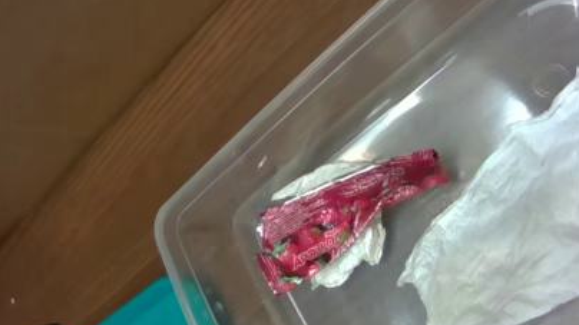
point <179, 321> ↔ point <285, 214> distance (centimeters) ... 18.4
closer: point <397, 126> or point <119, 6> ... point <397, 126>
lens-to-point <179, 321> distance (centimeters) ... 42.6
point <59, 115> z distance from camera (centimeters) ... 46.3
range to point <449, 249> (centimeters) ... 29.7
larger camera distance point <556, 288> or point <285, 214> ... point <285, 214>
